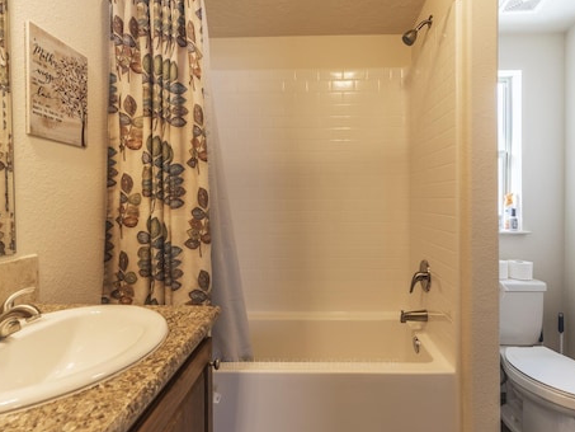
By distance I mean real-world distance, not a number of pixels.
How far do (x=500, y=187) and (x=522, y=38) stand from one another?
1000mm

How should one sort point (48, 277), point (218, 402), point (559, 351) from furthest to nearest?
1. point (559, 351)
2. point (218, 402)
3. point (48, 277)

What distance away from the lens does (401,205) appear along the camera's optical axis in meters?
1.81

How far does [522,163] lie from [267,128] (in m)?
1.73

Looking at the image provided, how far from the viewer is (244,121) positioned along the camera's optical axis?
6.24 ft

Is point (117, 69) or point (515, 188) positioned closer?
point (117, 69)

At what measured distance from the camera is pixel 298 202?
1.89 m

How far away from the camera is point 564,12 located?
5.17 ft

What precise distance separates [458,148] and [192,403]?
118 cm

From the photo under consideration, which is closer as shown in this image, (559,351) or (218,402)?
(218,402)

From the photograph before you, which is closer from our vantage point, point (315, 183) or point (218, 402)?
point (218, 402)

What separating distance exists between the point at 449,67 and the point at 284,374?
54.9 inches

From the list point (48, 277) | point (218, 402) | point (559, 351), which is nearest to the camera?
point (48, 277)

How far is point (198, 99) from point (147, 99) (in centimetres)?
20

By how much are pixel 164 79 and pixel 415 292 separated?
5.37 ft

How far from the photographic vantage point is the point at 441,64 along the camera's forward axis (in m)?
1.22

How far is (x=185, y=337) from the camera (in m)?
0.68

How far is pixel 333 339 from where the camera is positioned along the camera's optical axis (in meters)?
1.82

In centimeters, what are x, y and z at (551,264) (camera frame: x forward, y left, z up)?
(179, -177, -32)

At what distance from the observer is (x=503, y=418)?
1582 mm

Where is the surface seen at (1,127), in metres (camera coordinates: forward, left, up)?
(0.83, 0.75, 0.24)

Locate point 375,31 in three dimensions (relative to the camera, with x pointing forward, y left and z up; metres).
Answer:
(1.73, -0.56, 1.16)

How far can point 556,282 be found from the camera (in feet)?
5.89
